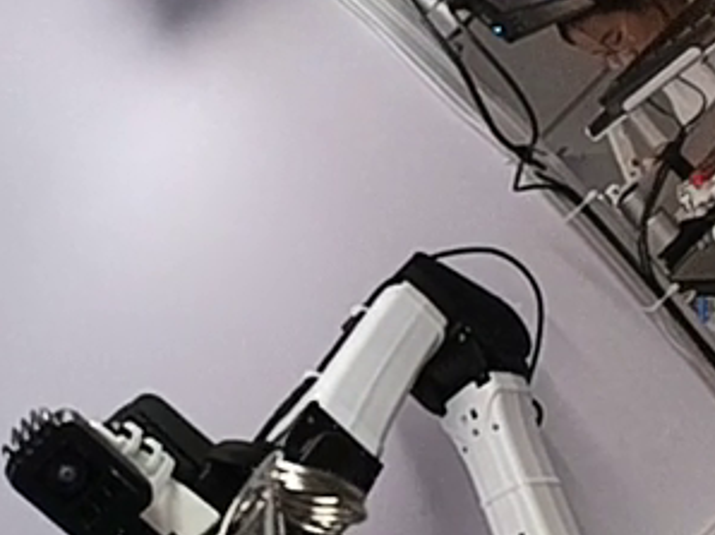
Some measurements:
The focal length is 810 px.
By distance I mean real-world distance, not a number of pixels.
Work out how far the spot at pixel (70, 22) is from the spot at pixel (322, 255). around 35.2 centimeters
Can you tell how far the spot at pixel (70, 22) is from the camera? around 76.6 centimeters
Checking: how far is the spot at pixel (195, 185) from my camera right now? around 75.5 centimeters
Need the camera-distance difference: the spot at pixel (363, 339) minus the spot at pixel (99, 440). around 27.2 centimeters
